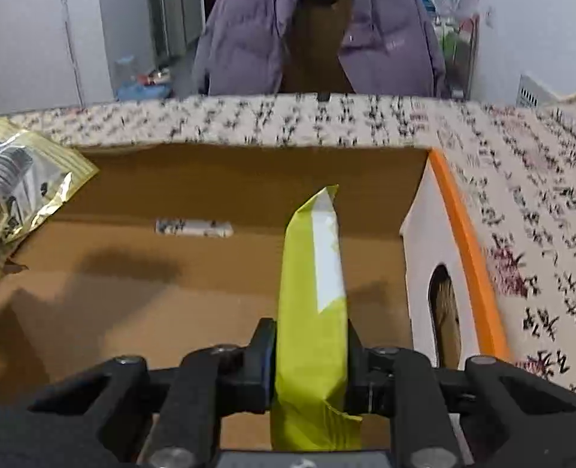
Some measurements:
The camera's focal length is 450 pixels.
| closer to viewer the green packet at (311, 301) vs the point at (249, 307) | The green packet at (311, 301) |
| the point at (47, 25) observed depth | 230.1 cm |
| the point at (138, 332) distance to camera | 24.4 cm |
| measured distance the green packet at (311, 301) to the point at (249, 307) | 14.7 cm |
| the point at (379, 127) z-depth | 46.9 cm |
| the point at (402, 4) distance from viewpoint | 94.6 cm |
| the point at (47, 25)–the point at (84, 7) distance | 29.7 cm |
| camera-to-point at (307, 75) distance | 107.3 cm |
